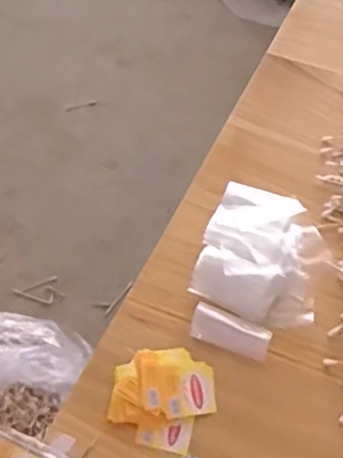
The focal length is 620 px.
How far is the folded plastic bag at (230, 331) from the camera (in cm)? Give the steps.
Edge pixels: (191, 317), (268, 348)
Physical size ≈ 6.9 cm
Apparent size = √((268 - 191)² + (348 - 317)²) = 83 px
Depth = focal length · physical size / apparent size = 620 · 6.9 / 83 = 51.5 cm
